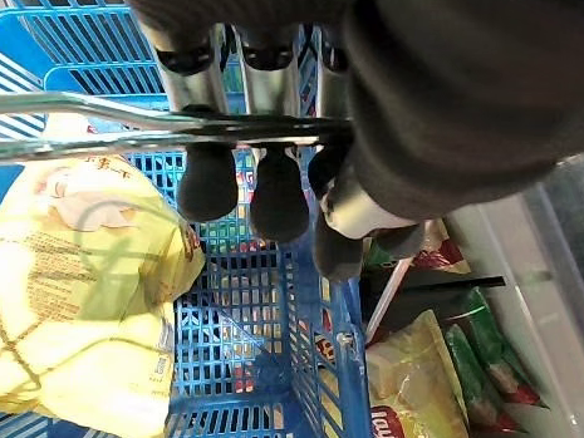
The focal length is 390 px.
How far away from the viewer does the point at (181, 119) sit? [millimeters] 105 mm.
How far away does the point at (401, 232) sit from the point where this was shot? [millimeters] 123 mm.
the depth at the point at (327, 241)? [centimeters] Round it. 12 cm.
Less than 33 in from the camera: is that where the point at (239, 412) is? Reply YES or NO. YES.
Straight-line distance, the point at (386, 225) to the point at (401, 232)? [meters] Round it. 0.03 m.
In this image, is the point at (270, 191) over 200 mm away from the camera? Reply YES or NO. NO.
